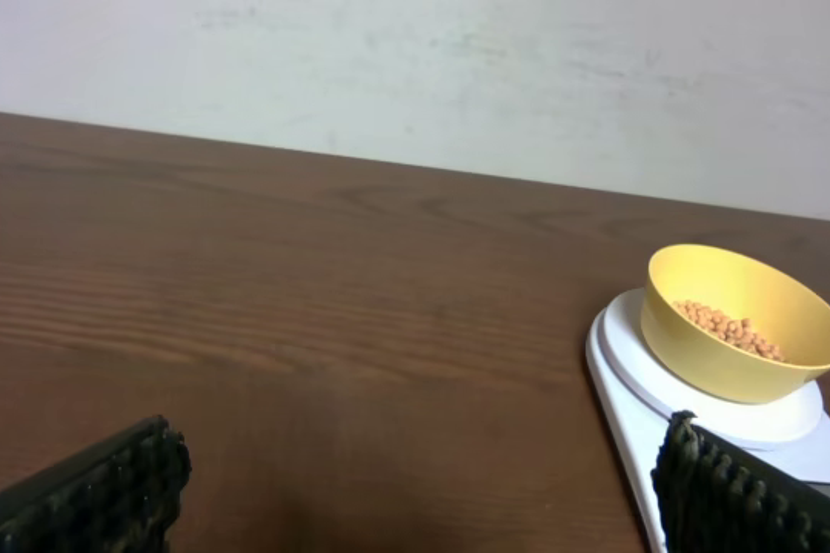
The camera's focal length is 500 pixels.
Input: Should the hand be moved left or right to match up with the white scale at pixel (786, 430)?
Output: Right
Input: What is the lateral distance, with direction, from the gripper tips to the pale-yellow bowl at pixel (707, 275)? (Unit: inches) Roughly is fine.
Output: 8 inches right
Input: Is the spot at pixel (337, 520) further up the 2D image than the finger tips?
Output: No
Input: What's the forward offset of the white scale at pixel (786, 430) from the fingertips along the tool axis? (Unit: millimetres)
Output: 148 millimetres
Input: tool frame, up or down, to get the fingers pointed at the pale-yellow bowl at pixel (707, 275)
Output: Down
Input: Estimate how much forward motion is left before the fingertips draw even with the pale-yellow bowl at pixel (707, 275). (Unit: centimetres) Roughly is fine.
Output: 25 centimetres
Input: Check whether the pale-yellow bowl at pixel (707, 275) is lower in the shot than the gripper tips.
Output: No
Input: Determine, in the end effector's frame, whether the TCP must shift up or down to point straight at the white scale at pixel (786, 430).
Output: Down
